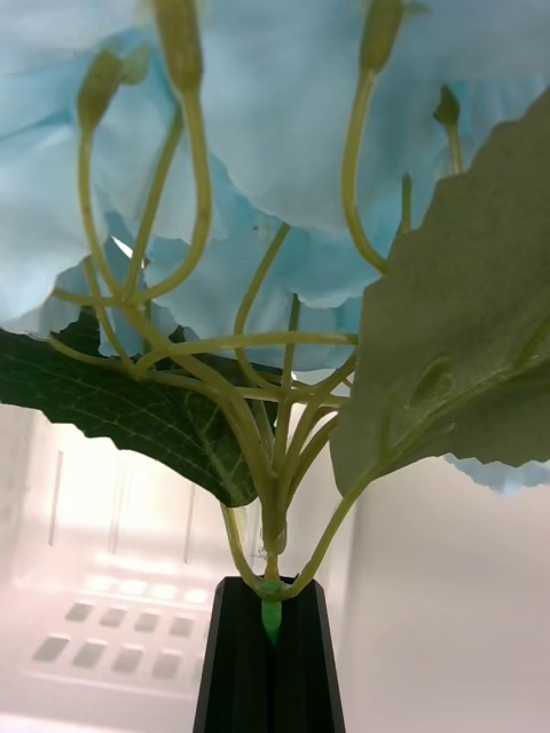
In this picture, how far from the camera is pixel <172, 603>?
0.345 meters, roughly.
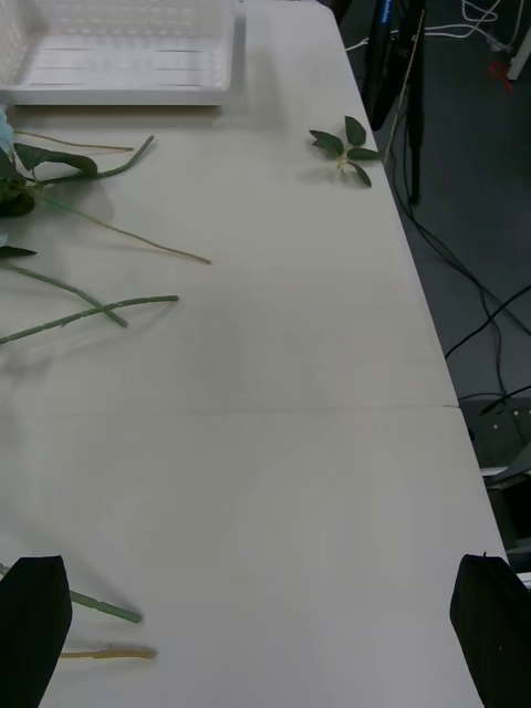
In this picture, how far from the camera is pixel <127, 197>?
0.517 meters, roughly.
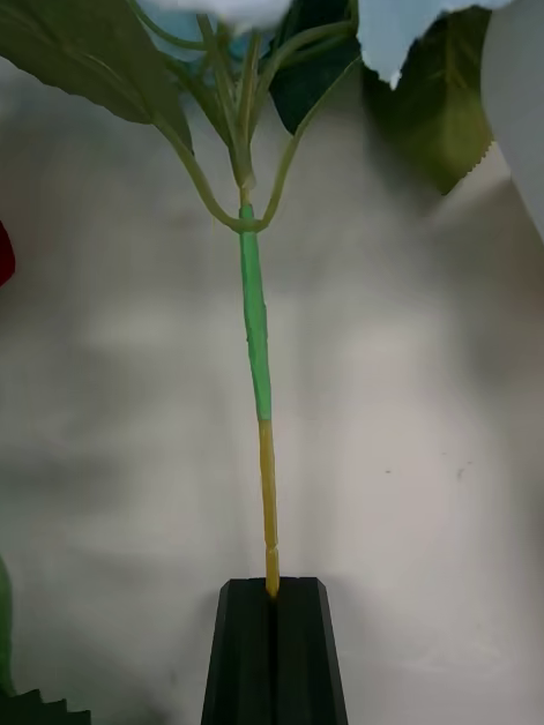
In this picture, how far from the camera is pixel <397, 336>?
0.116 meters, roughly.
